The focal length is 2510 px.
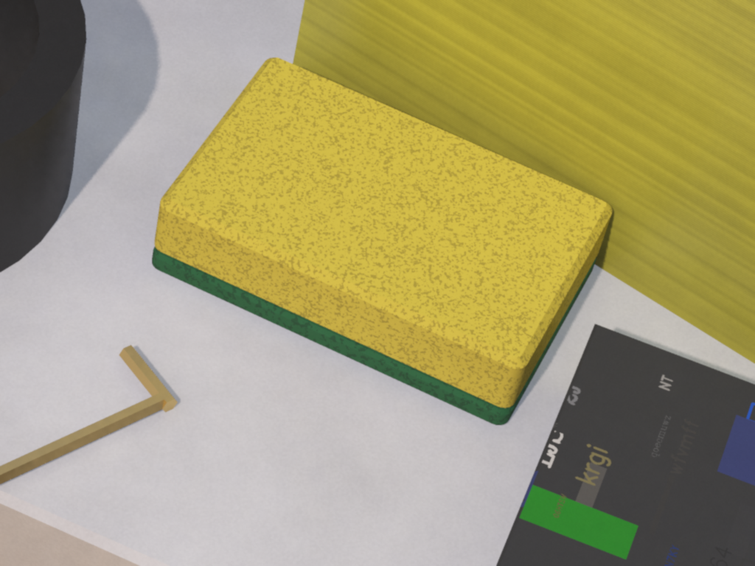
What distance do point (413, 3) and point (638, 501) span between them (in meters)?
0.148

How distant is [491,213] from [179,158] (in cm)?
8.7

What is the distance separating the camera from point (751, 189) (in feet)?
2.011

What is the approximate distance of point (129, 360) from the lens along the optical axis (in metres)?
0.610

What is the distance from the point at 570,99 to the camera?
2.072 feet

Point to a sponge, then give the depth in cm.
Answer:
[381,238], 62.0 cm

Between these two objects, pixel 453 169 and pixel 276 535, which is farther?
pixel 453 169

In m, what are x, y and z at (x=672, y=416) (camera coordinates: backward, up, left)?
(-0.596, -0.032, -0.070)

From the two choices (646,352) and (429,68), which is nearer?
(646,352)

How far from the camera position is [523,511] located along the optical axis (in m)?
0.570

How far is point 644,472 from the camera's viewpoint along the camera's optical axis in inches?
22.98

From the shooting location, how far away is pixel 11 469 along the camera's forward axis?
58.2cm

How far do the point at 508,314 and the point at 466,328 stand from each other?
1.2 centimetres

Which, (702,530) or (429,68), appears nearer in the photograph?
(702,530)

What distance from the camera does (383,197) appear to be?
0.629m

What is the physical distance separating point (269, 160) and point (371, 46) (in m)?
0.052

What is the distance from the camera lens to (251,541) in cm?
58.5

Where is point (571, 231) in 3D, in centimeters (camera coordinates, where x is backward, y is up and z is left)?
(-63.2, 1.3, -4.9)
